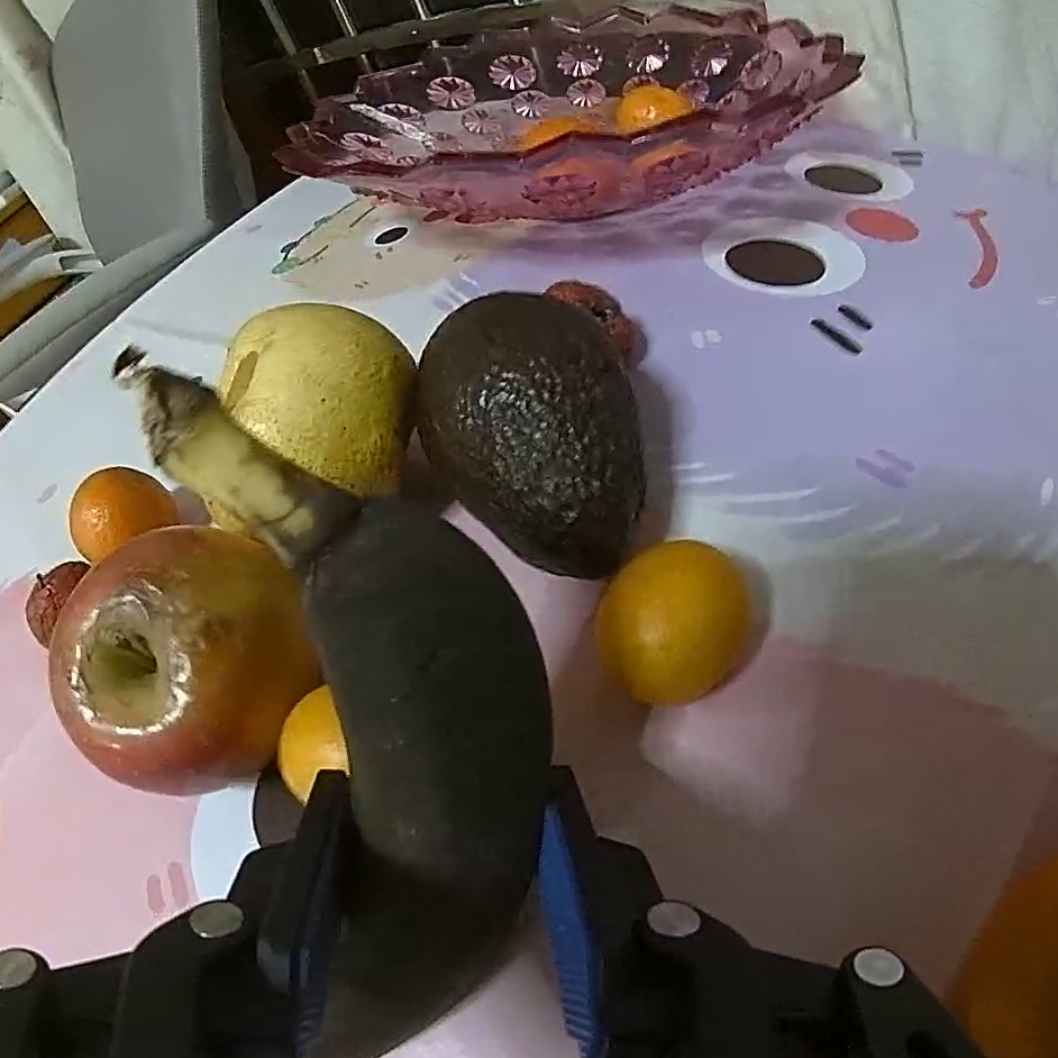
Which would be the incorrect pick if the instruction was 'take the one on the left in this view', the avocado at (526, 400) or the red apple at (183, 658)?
The avocado.
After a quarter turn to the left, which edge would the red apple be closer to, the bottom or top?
Bottom.
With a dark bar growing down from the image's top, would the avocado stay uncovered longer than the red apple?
No.
